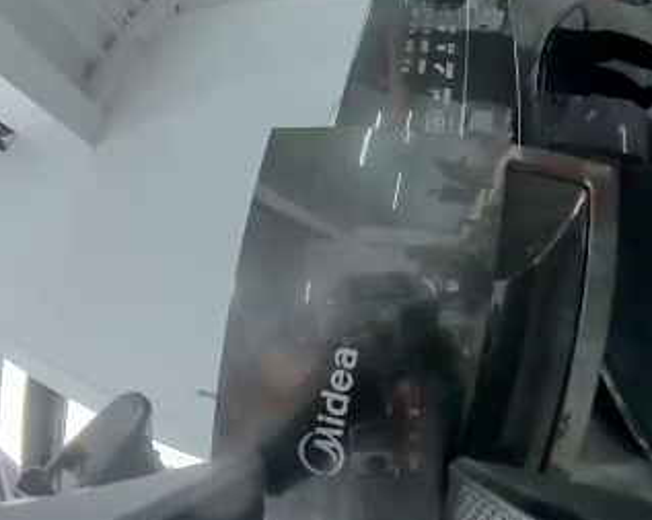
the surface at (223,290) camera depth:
41.2 inches
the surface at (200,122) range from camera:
52.4 inches
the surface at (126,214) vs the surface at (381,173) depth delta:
44.8 inches
